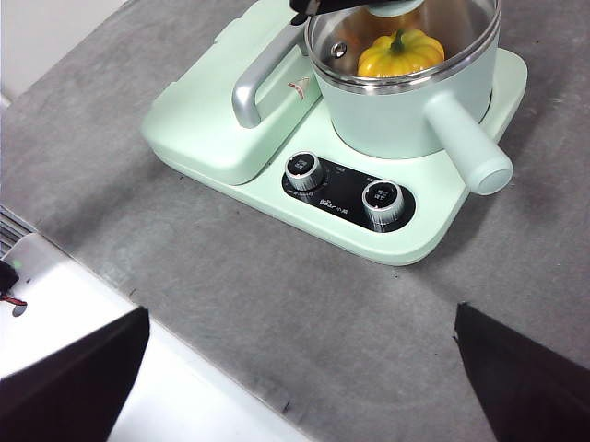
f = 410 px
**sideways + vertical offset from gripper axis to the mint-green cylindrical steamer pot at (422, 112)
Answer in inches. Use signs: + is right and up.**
[3.7, 1.2]

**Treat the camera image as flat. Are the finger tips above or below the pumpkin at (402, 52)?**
below

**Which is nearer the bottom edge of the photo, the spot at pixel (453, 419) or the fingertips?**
the spot at pixel (453, 419)

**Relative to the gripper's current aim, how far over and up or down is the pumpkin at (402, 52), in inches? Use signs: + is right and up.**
[3.6, 3.0]

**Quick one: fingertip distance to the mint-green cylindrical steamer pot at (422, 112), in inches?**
10.1

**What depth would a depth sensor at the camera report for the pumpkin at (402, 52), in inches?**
14.9

